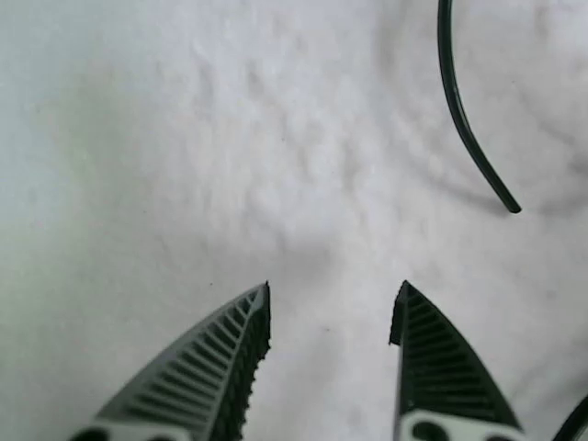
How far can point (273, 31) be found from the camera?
0.562 ft

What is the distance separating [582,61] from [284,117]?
0.363ft

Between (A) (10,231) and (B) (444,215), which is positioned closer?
(B) (444,215)

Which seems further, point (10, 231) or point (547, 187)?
point (10, 231)

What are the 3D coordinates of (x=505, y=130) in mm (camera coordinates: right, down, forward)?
(77, -33, 152)

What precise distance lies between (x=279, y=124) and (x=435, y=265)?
82 mm

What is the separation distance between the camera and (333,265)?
0.161 meters

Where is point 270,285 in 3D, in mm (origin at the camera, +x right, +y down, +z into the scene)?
(-10, 26, 165)

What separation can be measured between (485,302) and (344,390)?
61mm

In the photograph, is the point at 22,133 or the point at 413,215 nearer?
the point at 413,215

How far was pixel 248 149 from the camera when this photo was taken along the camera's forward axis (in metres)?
0.170

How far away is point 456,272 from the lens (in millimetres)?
153

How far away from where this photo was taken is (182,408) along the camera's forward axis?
0.080 meters

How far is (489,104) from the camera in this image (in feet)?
0.505

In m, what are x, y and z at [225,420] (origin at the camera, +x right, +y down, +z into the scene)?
(-0.014, 0.039, 0.082)

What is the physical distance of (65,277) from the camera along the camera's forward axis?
0.598 feet

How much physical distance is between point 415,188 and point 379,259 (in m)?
0.030

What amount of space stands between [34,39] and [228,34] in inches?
3.76

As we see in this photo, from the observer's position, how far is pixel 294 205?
16.5 cm

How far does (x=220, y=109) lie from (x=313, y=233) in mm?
65

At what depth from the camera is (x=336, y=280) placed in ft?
0.526
